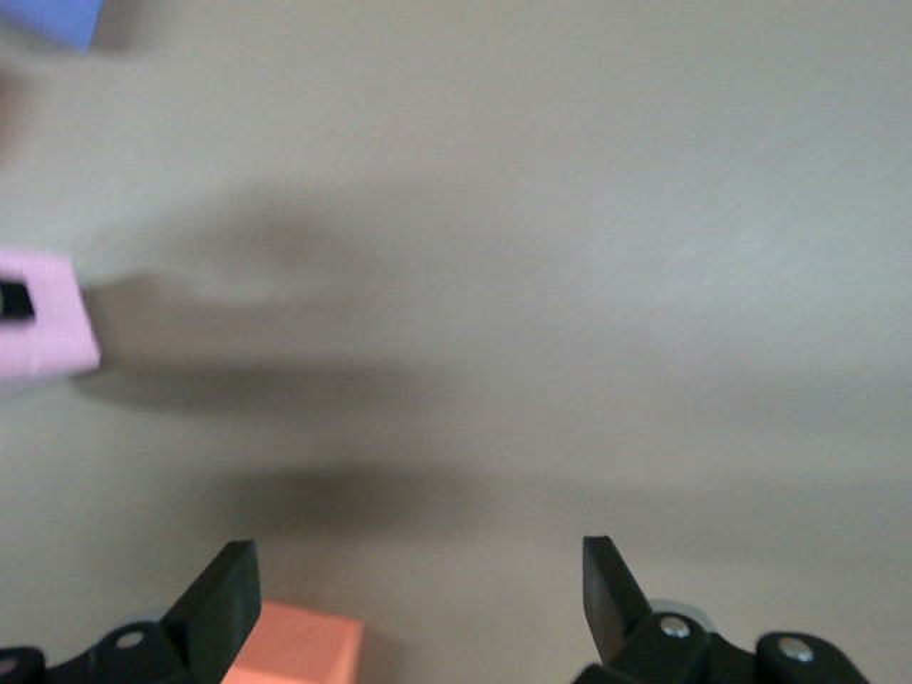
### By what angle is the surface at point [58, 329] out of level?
87 degrees

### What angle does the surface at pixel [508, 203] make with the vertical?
90 degrees

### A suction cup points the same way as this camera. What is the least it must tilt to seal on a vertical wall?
85 degrees

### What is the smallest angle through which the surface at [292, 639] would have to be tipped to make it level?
90 degrees

